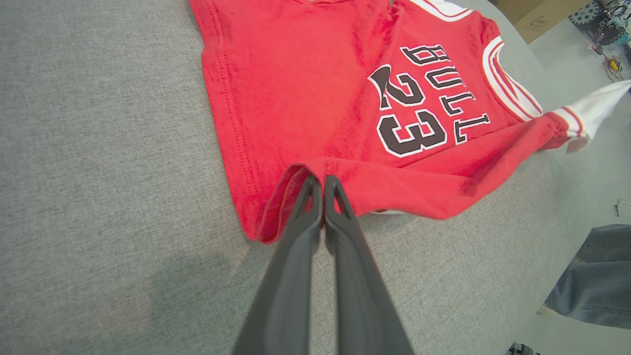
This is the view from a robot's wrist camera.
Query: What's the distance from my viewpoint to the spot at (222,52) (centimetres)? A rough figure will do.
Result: I'd estimate 17 centimetres.
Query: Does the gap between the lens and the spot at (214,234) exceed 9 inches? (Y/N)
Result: N.
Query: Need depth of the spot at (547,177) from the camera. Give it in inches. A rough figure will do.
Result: The camera is 12 inches from the spot at (547,177).
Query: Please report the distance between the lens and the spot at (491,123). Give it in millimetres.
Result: Looks like 258 millimetres.
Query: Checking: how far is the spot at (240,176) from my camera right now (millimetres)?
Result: It's about 151 millimetres away.
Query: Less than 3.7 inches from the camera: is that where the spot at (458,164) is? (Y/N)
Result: N.
